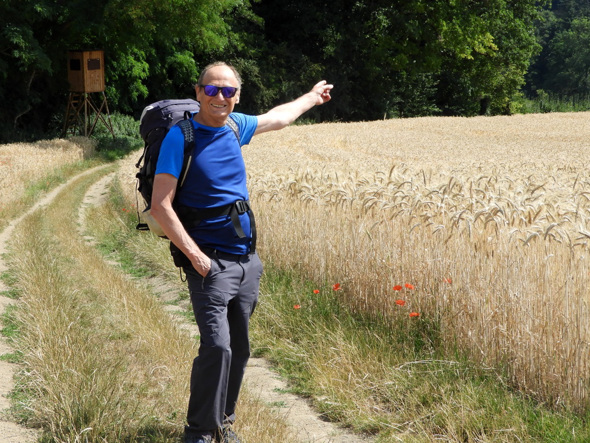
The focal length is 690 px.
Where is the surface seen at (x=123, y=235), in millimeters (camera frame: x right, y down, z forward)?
(-3084, 257, 12426)

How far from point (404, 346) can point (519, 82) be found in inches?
2075

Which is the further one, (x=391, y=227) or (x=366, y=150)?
(x=366, y=150)

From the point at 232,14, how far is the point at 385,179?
37.0m

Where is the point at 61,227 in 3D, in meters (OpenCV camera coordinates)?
(-4.56, 0.12, 13.47)

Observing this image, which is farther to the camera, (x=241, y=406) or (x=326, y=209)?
(x=326, y=209)

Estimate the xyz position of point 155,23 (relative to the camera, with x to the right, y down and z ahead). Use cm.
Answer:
(-687, -978, 3379)

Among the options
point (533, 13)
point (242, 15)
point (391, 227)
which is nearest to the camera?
point (391, 227)

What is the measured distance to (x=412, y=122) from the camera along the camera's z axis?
39.7 meters

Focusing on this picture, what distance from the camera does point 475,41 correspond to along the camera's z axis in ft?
154

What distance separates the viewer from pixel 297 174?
37.5 feet

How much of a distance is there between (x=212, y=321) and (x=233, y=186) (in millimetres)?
828

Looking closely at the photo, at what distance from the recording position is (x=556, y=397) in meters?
4.74

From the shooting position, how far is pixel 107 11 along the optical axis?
103ft

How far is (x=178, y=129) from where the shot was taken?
4086 millimetres

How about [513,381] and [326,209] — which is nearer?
[513,381]

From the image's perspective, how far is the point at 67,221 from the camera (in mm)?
14378

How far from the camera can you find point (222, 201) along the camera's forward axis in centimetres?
419

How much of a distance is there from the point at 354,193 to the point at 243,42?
3767 centimetres

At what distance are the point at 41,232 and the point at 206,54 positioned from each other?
35644 mm

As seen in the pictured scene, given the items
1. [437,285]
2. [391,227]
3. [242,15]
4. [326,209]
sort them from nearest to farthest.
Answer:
[437,285], [391,227], [326,209], [242,15]

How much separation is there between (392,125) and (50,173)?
20774 mm

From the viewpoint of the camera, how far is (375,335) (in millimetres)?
6035
